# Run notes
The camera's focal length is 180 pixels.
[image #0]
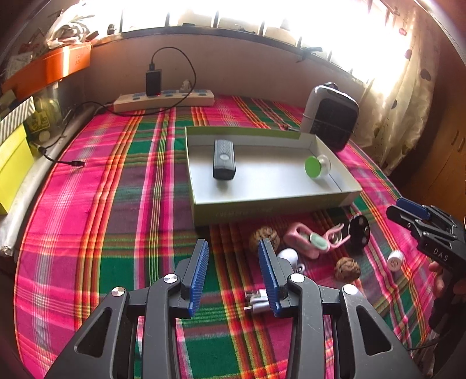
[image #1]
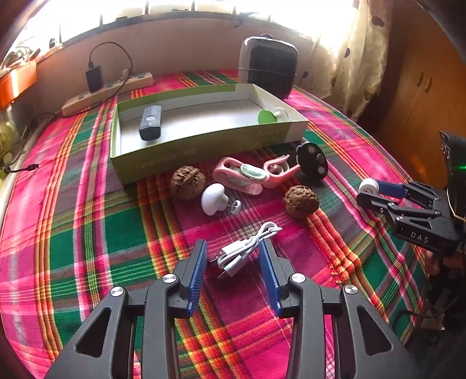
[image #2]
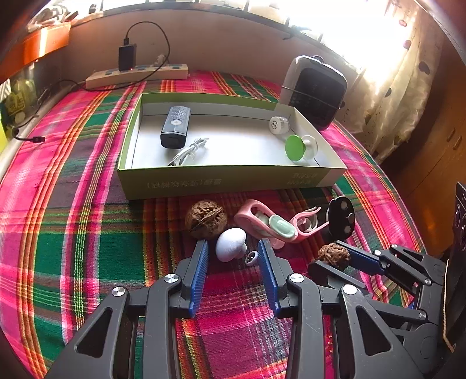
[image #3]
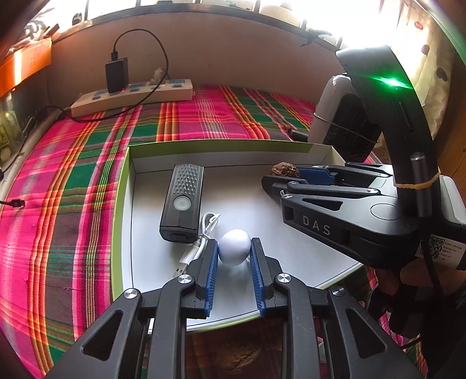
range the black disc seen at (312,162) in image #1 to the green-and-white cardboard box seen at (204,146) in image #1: 12 centimeters.
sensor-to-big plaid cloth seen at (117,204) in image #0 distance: 18 centimeters.
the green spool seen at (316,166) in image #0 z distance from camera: 25 centimeters.
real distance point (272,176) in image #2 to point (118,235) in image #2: 14 centimeters.
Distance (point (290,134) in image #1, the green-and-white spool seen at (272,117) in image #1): 4 centimeters.
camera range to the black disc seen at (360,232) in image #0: 19 centimeters.
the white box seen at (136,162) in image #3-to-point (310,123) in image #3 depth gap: 19 centimeters.
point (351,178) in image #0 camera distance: 24 centimeters.
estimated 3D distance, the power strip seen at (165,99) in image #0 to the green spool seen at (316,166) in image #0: 36 centimeters.
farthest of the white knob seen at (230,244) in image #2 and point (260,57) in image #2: Point (260,57) in image #2.
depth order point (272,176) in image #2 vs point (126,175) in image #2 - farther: Point (272,176) in image #2.
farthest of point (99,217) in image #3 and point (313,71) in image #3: Point (313,71) in image #3.
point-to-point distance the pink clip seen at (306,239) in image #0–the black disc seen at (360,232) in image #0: 9 centimeters.
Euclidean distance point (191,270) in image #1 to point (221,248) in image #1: 5 centimeters.
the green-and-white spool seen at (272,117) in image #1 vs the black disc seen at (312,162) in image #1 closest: The black disc.
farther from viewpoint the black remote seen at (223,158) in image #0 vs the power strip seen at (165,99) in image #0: The power strip.
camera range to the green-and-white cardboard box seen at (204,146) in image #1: 17 centimeters.
